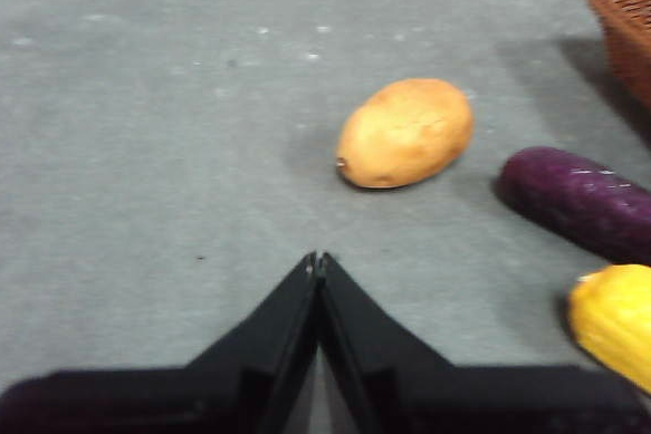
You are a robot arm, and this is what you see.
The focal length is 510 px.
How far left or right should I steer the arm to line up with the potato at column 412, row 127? right by 2.1 in
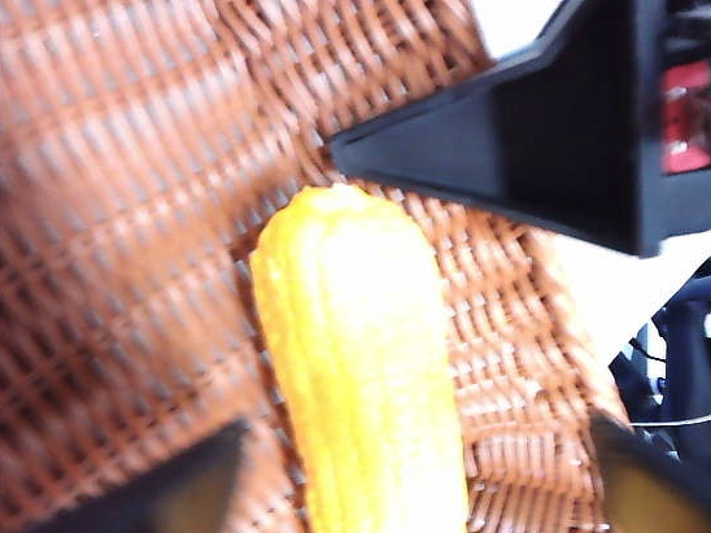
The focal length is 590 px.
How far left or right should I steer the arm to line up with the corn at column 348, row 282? left by 0.8 in
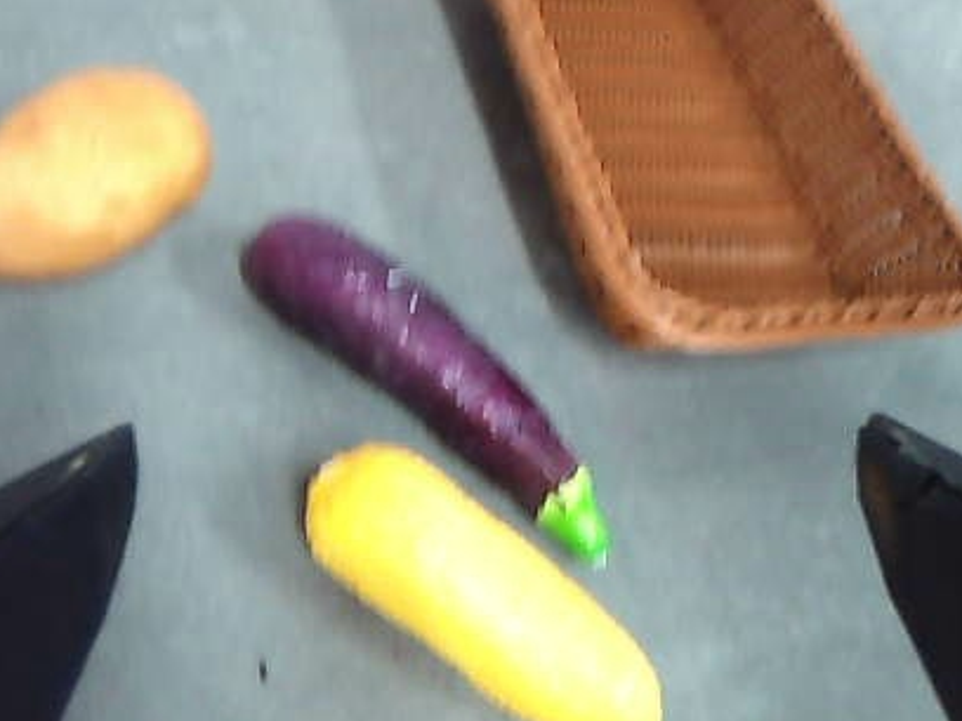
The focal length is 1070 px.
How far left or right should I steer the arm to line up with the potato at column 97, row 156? left by 5.2 in
